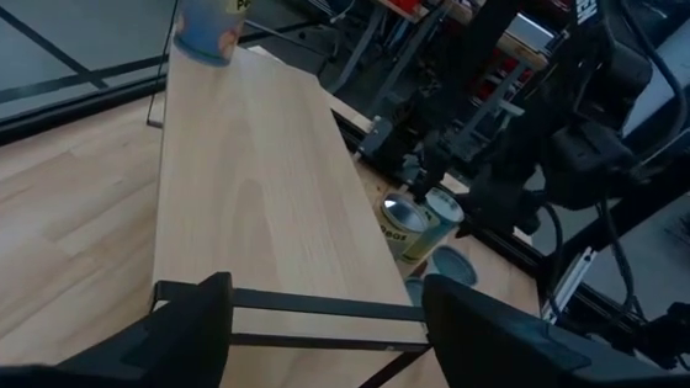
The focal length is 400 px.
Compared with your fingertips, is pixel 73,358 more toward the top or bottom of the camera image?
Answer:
bottom
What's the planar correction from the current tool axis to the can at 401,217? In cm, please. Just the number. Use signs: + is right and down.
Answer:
[+11.5, +10.2]
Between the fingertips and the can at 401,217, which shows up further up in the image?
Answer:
the can at 401,217
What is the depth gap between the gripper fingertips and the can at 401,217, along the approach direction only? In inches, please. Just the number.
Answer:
14.5
